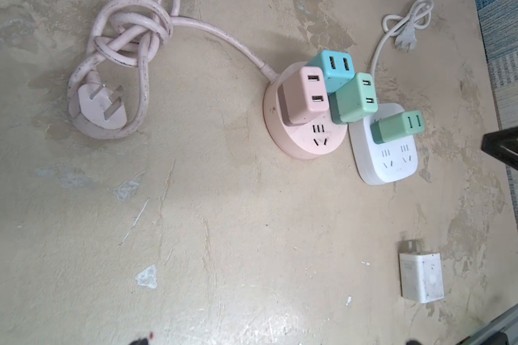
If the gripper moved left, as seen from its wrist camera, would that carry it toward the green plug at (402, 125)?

no

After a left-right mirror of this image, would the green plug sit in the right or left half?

left

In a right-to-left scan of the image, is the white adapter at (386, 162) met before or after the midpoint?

before

